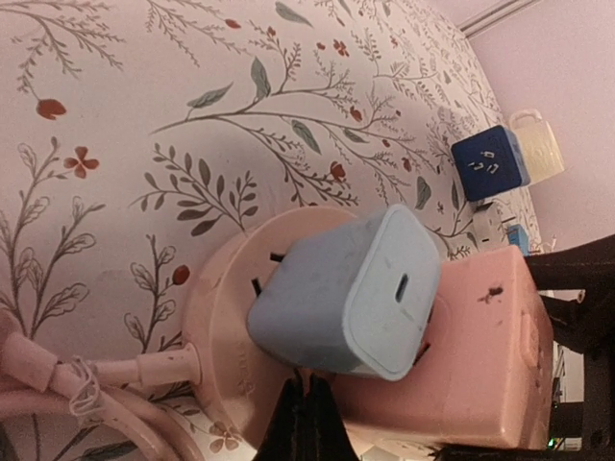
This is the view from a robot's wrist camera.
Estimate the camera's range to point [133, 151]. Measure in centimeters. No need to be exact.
11 centimeters
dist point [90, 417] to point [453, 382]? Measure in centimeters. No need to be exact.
10 centimeters
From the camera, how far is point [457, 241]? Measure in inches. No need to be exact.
10 inches
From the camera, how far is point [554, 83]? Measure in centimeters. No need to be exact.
49 centimeters
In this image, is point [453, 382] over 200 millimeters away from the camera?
no
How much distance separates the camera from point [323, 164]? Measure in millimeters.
174 millimeters
